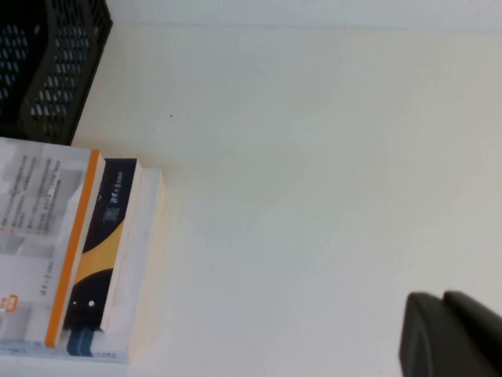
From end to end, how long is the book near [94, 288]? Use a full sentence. Taking its longest dimension, the book near [94, 288] measures about 16.8 cm.
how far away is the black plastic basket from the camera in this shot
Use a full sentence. The scene depth at the black plastic basket is 50.0 cm.
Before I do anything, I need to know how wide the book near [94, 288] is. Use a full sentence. Measured across, the book near [94, 288] comes to 3.5 cm.
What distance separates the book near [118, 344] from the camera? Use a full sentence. The distance between the camera and the book near [118, 344] comes out to 40.5 cm.
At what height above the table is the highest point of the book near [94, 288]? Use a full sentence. Measured up from the table, the highest point of the book near [94, 288] is at 4.5 cm.
